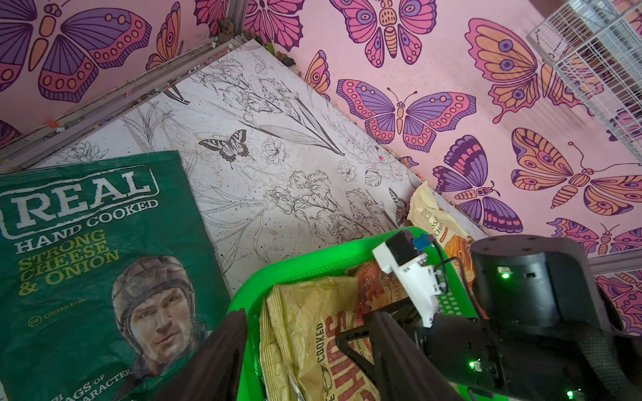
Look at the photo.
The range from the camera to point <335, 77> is 571 millimetres.
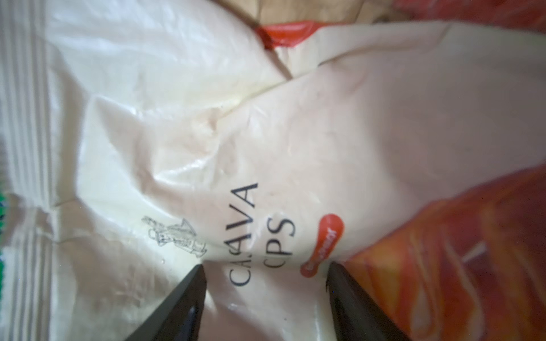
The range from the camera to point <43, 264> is 77 millimetres.
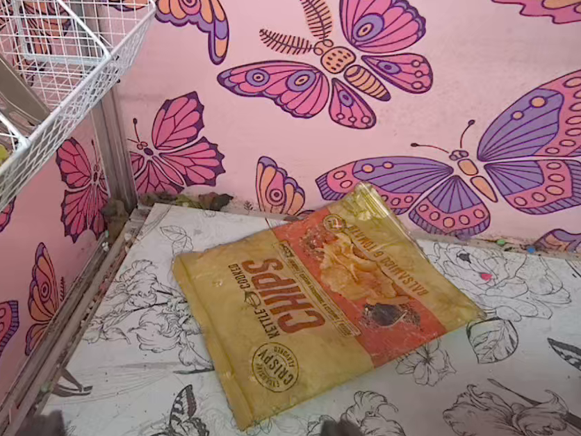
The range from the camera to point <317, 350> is 497 millimetres.
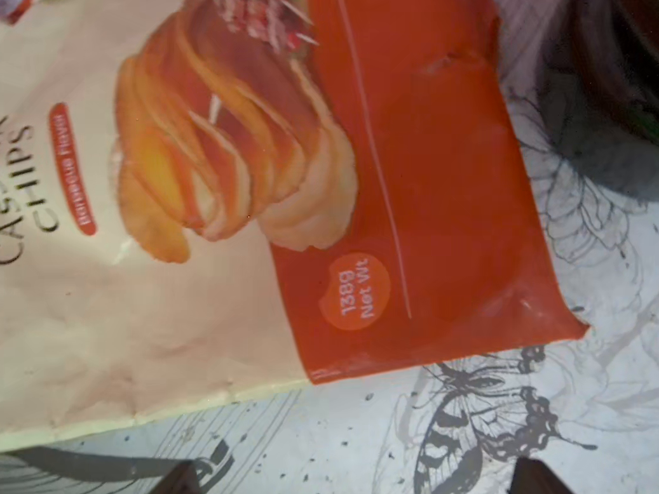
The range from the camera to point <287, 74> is 160 millimetres.
